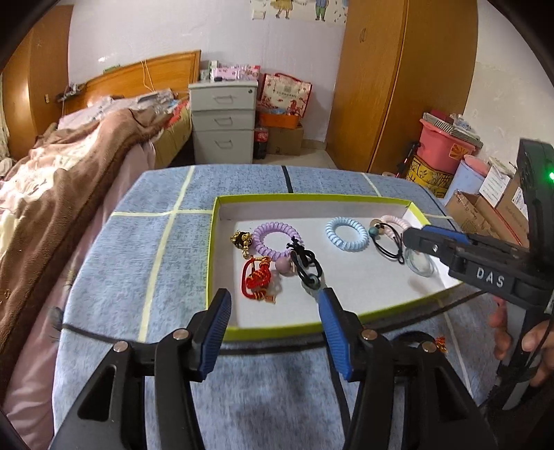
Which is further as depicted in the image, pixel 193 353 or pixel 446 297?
pixel 446 297

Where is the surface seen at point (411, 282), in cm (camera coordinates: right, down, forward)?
(15.9, 5.1, 20.5)

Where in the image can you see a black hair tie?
[306,267]

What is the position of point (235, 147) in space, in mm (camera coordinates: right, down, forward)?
(-238, -570, 1242)

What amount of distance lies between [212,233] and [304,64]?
167.9cm

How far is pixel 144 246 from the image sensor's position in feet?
0.67

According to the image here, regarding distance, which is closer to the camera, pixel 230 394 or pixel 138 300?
pixel 230 394

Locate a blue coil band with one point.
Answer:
(347,234)

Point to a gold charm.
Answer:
[242,240]

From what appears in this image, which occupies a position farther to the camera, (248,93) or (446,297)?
(248,93)

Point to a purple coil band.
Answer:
(276, 239)

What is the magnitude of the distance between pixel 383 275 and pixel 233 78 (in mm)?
1464

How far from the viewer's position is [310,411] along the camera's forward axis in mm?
116

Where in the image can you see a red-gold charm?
(438, 344)

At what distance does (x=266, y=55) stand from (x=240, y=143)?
30.51 inches

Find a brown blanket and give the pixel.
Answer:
(52, 180)

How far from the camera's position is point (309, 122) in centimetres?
156.3

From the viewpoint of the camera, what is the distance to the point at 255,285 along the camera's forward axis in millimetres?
175

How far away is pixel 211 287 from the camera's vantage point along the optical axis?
0.521 feet

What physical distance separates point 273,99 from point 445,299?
1.53 m

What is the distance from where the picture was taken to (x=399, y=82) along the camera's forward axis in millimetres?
655

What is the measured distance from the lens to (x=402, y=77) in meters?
0.63

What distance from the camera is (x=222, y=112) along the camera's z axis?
1.05 meters
